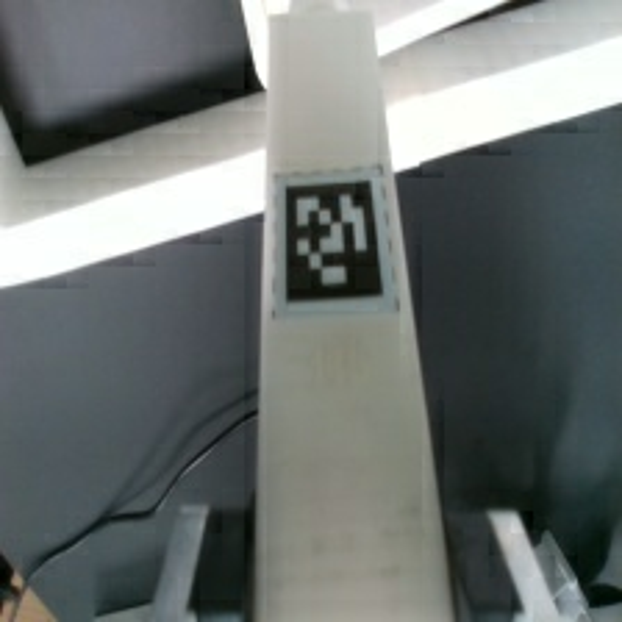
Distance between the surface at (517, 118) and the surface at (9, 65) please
around 245mm
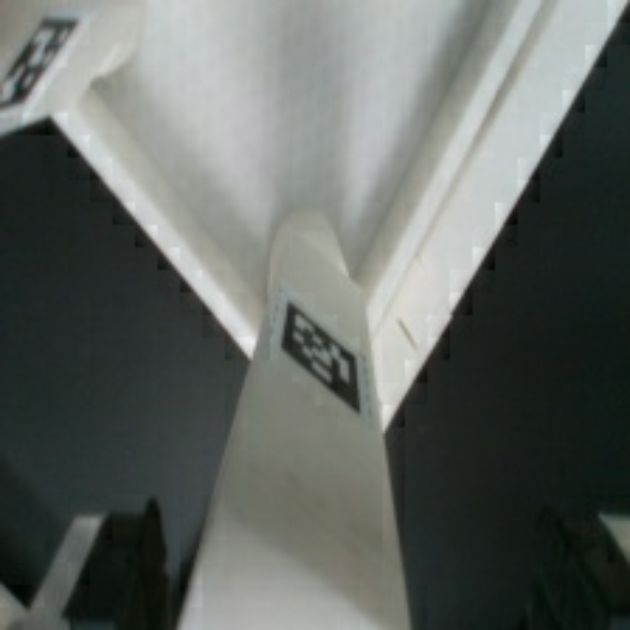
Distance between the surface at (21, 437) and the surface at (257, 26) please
around 152mm
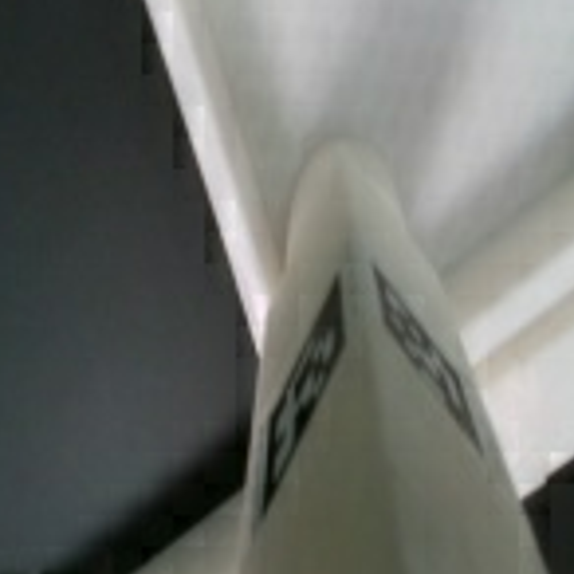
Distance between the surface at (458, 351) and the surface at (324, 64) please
around 73mm
